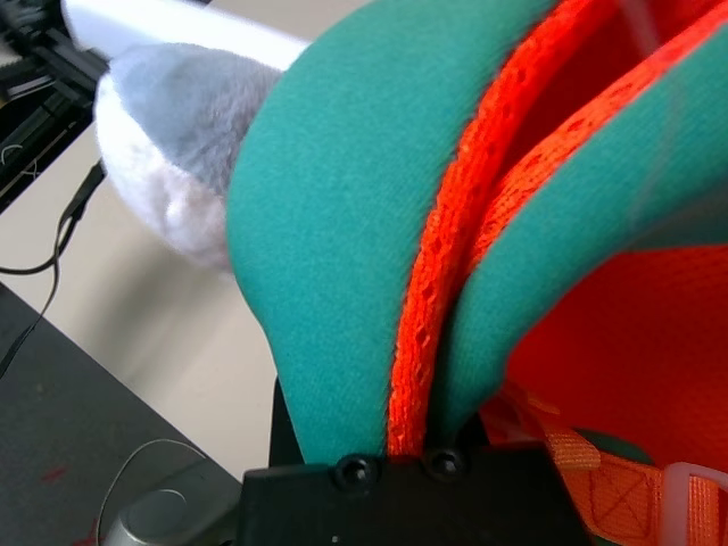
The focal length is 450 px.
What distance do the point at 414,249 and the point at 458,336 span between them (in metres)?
0.015

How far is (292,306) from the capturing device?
6.8cm

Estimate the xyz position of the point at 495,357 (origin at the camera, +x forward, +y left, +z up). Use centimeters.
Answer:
(6.6, -2.0, -1.3)

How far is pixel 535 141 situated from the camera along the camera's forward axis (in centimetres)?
6.2

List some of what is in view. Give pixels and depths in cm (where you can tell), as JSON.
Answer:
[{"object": "pinched fabric", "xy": [433, 229], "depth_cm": 5.9}, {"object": "dolphin", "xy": [171, 147]}]

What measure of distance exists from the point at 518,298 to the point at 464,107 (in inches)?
1.04

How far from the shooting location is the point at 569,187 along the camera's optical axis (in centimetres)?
5.6

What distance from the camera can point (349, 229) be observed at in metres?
0.062

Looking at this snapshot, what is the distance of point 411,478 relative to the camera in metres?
0.066

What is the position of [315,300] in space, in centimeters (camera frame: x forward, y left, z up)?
(6.6, 0.6, -0.4)

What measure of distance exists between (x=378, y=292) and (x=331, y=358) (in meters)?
0.013

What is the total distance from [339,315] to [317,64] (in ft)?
0.117

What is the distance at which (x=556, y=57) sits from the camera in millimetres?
59

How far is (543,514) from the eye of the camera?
6.3cm

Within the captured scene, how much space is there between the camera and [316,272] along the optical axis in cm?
6.5
